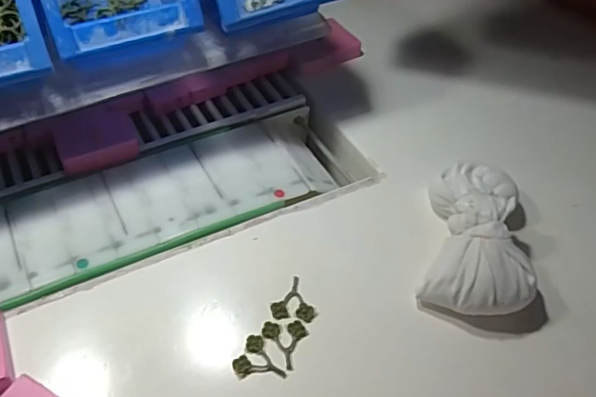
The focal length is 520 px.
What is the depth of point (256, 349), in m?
0.395
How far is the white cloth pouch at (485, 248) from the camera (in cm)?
43.9
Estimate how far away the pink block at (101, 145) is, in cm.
53.2
